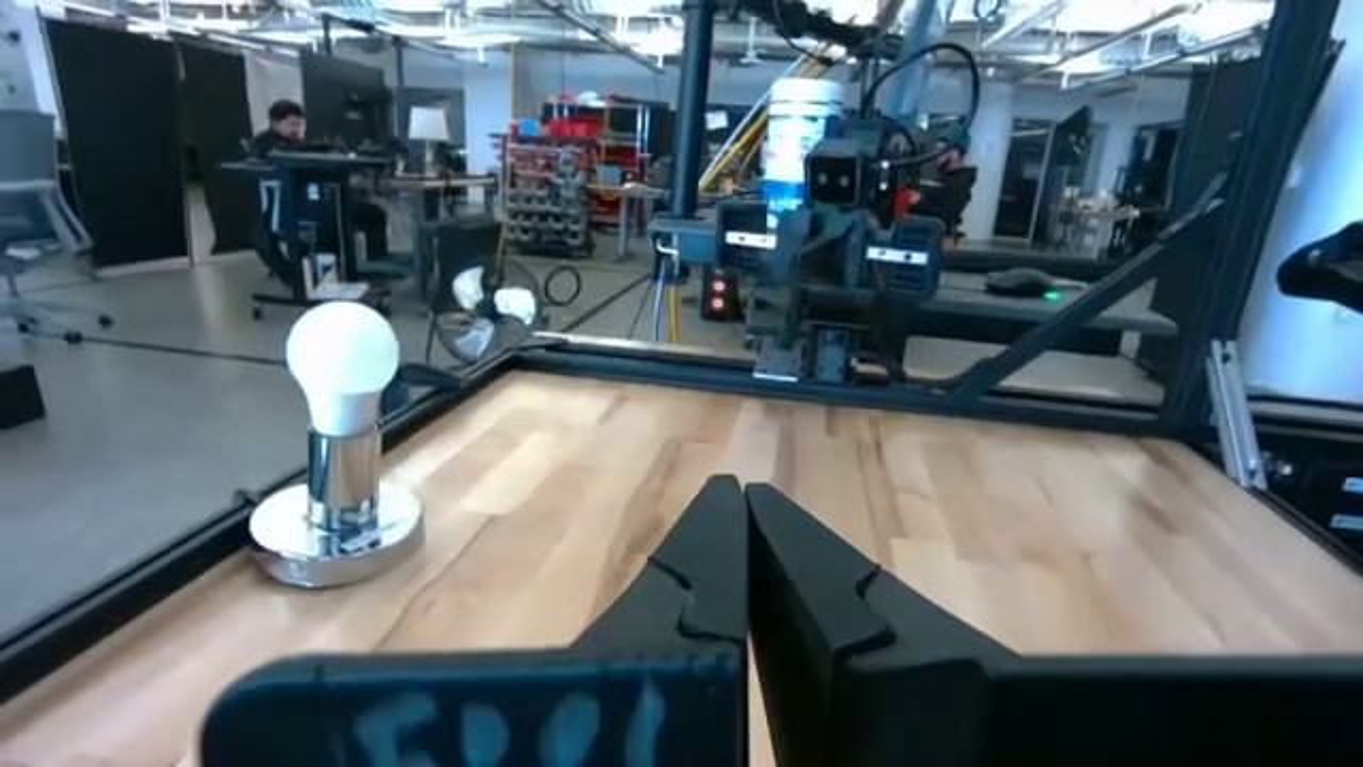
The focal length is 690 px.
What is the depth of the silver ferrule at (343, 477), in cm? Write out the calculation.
Actual span ≈ 4.7 cm
Edge pixels: (343, 437), (343, 529)
Apparent span = 529 − 437 = 92 px
Depth = focal length × actual span ÷ apparent span = 690 × 4.7 ÷ 92 = 35.2 cm
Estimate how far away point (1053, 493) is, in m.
0.448
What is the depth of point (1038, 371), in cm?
63.6
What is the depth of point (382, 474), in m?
0.417
